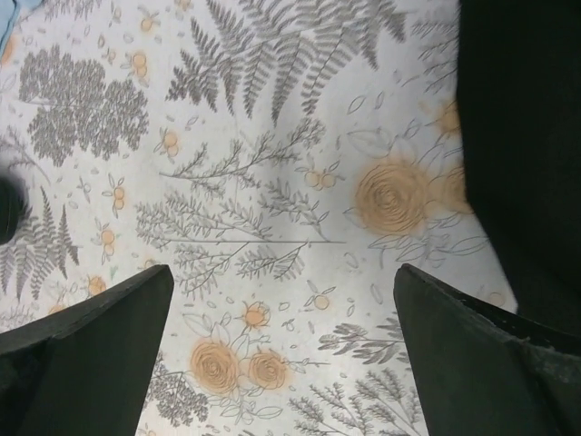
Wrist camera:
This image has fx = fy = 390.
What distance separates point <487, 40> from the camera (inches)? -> 7.6 inches
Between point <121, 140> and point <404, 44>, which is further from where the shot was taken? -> point <121, 140>
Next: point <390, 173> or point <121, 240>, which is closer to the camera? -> point <390, 173>
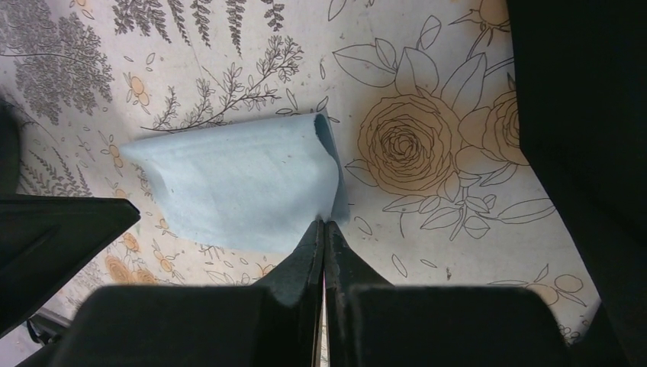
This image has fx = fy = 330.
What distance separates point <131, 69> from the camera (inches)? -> 7.1 inches
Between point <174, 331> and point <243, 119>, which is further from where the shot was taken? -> point <243, 119>
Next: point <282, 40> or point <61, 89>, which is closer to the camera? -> point <282, 40>
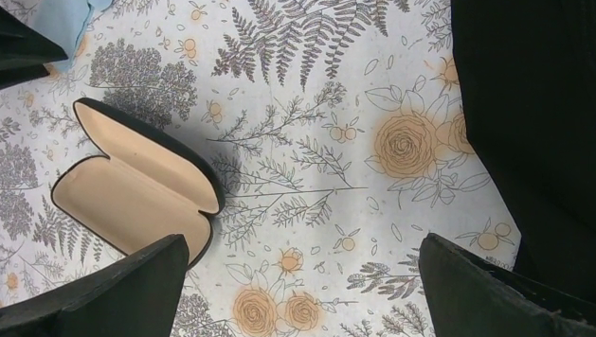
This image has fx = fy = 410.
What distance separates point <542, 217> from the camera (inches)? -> 8.5 inches
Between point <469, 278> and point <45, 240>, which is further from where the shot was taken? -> point <45, 240>
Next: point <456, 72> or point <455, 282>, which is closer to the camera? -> point <455, 282>
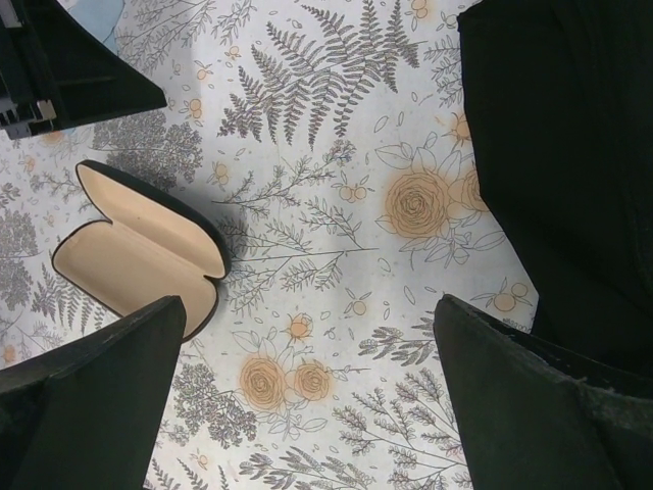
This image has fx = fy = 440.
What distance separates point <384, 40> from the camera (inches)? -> 11.3 inches
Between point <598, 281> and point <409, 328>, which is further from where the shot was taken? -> point <409, 328>
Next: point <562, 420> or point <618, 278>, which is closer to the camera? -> point <562, 420>
